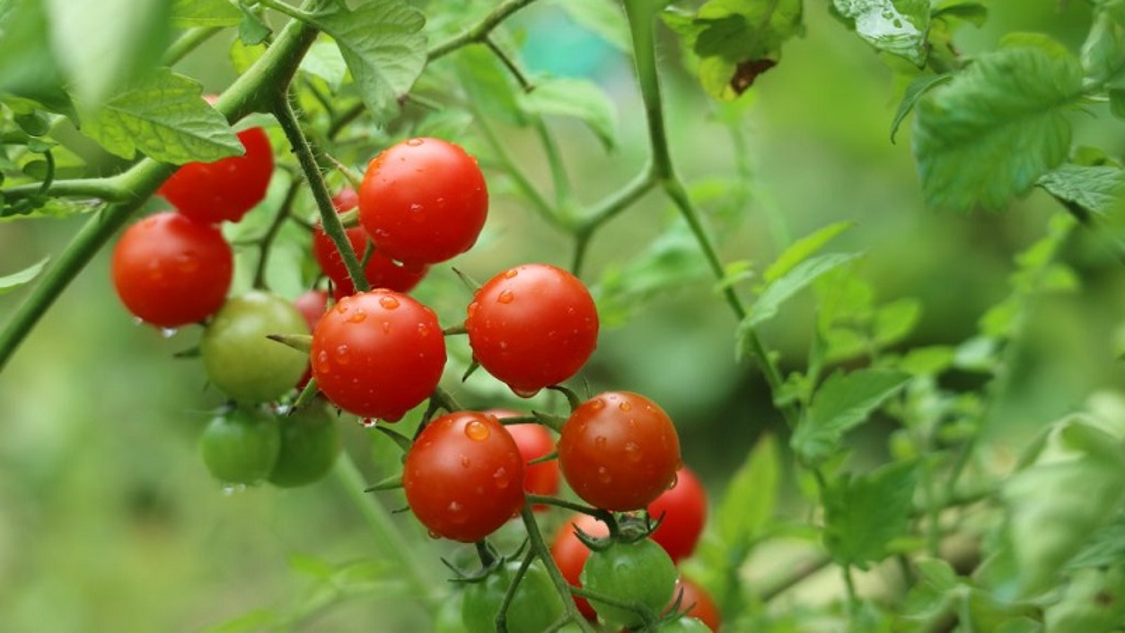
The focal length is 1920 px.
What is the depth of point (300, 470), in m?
0.476
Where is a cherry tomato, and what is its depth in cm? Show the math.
Pixel: (377, 353)
Opposite edges: (312, 362), (445, 346)
Size in the image = sqrt((445 - 312)**2 + (362 - 346)**2) = 134 px
Actual size ~ 2.8 cm
Depth = focal length * actual size / size in the image = 1920 * 2.8 / 134 = 40.1 cm
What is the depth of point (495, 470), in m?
0.399
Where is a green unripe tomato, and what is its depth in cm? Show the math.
Pixel: (252, 348)
Opposite edges: (241, 401), (266, 293)
Size in the image = sqrt((266 - 241)**2 + (401 - 293)**2) = 111 px
Actual size ~ 2.7 cm
Depth = focal length * actual size / size in the image = 1920 * 2.7 / 111 = 46.7 cm
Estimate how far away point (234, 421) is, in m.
0.464
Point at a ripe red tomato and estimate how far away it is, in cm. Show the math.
Pixel: (532, 327)
Opposite edges: (468, 343), (596, 310)
Size in the image = sqrt((596 - 468)**2 + (343 - 310)**2) = 132 px
Actual size ~ 2.8 cm
Depth = focal length * actual size / size in the image = 1920 * 2.8 / 132 = 40.7 cm
